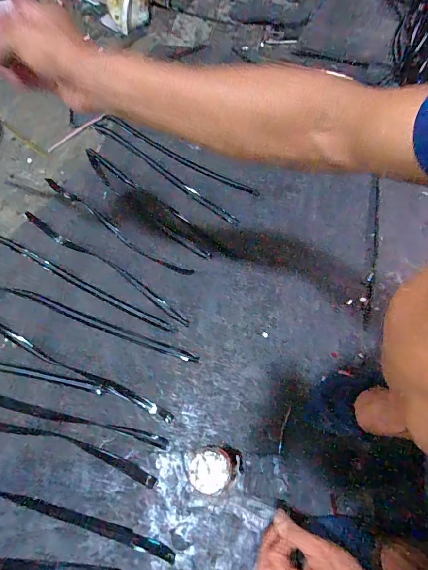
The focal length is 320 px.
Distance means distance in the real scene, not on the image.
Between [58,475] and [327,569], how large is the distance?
0.409 m

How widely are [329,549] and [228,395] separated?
0.842 ft

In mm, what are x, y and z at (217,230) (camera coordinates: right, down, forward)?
(8, -119, 705)

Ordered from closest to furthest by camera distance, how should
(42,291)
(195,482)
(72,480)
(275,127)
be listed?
(275,127) → (195,482) → (72,480) → (42,291)

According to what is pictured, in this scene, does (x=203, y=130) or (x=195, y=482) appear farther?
(x=195, y=482)

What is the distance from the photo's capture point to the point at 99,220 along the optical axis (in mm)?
719

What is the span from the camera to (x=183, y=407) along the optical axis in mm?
571

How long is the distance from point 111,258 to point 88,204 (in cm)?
15.2

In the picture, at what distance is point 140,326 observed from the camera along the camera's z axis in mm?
628

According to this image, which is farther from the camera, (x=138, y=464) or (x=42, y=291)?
(x=42, y=291)

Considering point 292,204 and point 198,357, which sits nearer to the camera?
point 198,357

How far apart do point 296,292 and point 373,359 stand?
185mm

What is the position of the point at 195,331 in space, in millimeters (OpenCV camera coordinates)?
(-35, 89, 623)

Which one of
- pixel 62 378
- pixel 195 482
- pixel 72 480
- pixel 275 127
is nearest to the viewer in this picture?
pixel 275 127

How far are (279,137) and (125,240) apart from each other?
0.477 m

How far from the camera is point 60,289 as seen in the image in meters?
0.661

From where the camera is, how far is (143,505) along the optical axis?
1.633 feet

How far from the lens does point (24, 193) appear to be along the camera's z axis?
2.624 feet

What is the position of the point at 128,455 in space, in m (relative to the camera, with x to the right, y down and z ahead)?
(-0.141, 0.281, 0.533)

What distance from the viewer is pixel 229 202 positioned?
71.5 centimetres

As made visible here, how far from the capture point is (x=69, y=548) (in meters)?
0.482

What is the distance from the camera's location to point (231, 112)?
1.006ft

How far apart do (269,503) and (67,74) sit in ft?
2.019
